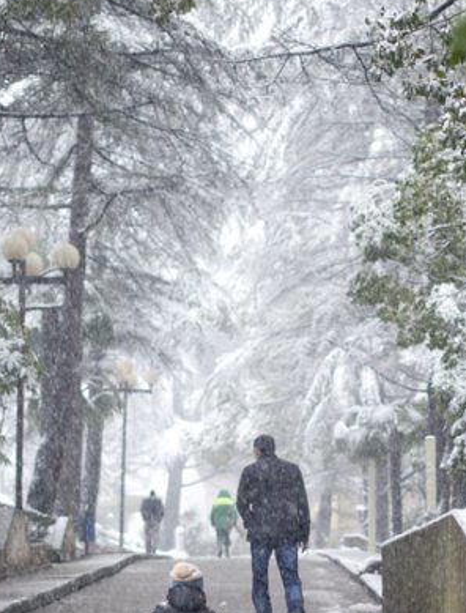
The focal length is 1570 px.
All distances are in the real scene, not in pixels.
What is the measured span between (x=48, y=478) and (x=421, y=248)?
1165cm

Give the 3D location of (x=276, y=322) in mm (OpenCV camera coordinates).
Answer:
(1203, 438, 43680)

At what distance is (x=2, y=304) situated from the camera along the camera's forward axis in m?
21.2

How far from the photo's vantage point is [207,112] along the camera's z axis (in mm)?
27026

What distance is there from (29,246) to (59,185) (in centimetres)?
1374

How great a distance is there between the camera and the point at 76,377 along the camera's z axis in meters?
30.6

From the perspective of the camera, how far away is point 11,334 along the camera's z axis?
21338 millimetres

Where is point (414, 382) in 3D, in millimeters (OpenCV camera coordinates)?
(4130, 1715, 35588)

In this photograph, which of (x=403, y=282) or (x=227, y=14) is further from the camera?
(x=227, y=14)

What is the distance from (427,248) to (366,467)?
21587mm

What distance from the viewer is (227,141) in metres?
30.3

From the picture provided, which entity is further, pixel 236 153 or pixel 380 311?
pixel 236 153

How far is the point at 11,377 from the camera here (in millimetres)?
21116

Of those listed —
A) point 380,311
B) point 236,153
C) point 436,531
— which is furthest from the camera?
point 236,153

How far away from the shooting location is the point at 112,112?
22.5 meters

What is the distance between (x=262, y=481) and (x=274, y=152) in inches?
976

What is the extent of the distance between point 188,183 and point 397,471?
10.9m

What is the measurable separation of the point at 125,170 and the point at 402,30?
717 inches

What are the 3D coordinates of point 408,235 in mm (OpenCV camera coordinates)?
(2041, -824, 18270)

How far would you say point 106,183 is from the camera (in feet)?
105

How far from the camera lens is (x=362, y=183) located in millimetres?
35210

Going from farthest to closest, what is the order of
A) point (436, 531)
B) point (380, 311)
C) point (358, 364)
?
point (358, 364), point (380, 311), point (436, 531)

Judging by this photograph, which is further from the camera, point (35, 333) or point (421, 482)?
point (421, 482)
